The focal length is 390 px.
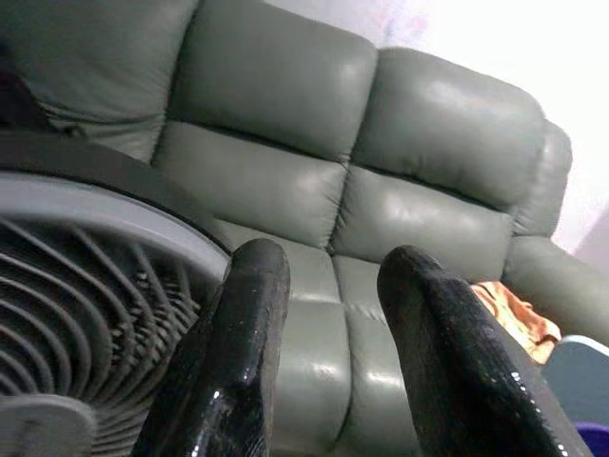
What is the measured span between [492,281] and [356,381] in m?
0.63

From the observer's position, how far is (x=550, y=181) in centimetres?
114.9

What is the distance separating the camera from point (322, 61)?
0.96 metres

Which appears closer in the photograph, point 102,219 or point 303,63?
point 102,219

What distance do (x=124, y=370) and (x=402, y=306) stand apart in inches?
8.06

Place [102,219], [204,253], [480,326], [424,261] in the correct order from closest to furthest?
[480,326], [424,261], [102,219], [204,253]

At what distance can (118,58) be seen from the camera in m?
0.89

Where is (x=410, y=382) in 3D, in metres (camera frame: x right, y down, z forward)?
(0.021, 0.032, 0.080)

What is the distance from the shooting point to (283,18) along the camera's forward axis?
3.199ft

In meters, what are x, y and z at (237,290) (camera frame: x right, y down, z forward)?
(-0.013, 0.011, 0.070)

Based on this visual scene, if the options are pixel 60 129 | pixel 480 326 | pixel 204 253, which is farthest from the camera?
pixel 60 129

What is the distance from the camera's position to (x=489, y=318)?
6.7cm

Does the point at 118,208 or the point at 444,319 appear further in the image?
the point at 118,208

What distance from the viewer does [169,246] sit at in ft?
0.69

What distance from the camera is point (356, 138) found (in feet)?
3.39

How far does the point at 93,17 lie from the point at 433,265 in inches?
41.63

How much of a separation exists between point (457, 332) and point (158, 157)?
1017 mm

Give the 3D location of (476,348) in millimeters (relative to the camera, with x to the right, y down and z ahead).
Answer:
(26, 19, 60)

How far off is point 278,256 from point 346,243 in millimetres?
945

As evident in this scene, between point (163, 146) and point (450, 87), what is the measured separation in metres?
0.76

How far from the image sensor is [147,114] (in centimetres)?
96.0

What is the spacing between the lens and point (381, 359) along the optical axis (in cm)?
70.1

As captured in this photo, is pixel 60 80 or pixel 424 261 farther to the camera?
pixel 60 80
